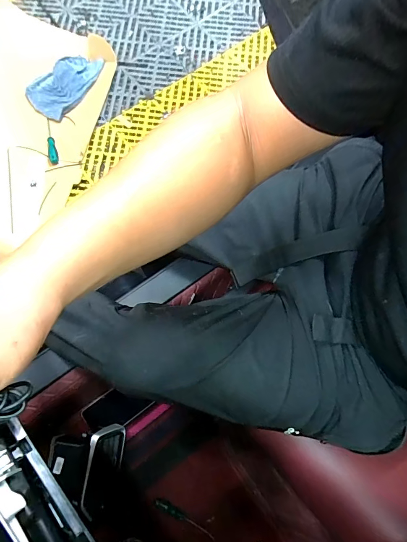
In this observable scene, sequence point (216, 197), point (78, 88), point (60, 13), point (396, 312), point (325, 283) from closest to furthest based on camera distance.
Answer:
point (216, 197) → point (396, 312) → point (325, 283) → point (78, 88) → point (60, 13)

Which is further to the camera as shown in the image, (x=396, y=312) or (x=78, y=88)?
(x=78, y=88)

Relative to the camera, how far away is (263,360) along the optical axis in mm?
386

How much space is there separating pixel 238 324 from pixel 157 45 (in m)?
1.469

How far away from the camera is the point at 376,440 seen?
40.2 centimetres

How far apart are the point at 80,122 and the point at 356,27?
135.6 centimetres

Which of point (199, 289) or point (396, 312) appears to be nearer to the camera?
point (396, 312)

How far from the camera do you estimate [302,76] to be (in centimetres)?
25.6

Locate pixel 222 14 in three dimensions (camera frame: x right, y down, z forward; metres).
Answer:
(0.075, -1.109, 1.568)

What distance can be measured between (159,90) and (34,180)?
62.3 centimetres

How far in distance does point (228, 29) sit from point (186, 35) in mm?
185

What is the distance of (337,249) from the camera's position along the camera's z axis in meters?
0.449

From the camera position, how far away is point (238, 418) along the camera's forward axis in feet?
1.295

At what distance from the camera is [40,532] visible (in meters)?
0.181

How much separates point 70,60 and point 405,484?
1.670 meters

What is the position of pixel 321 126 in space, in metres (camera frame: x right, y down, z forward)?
(0.091, -0.110, 0.274)

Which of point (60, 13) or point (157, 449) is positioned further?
point (60, 13)

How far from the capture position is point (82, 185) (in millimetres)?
1211

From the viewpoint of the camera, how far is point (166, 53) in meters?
1.455

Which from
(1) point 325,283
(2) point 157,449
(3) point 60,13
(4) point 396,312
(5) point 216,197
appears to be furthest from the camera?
(3) point 60,13

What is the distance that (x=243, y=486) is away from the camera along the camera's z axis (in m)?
0.649

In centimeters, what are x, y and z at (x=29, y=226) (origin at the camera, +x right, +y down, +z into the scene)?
(-61.0, -15.2, 112.7)

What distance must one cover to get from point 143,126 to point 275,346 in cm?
116.1
